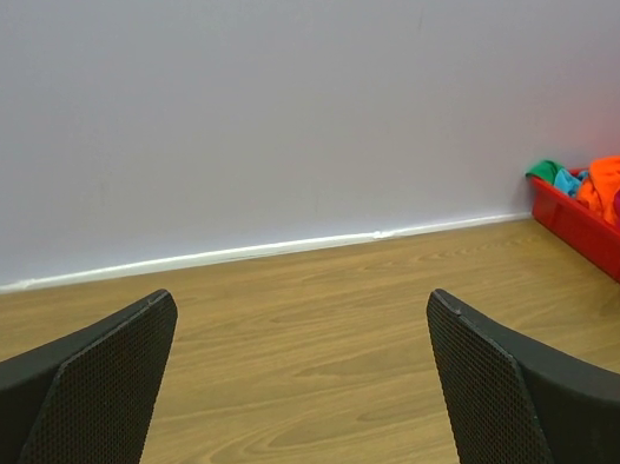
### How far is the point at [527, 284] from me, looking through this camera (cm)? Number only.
67.3

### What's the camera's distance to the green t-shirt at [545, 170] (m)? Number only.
0.801

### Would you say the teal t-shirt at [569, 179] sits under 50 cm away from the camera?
no

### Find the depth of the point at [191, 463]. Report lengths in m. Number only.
0.430

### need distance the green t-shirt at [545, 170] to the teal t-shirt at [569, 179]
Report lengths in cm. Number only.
4.3

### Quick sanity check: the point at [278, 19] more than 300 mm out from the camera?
yes

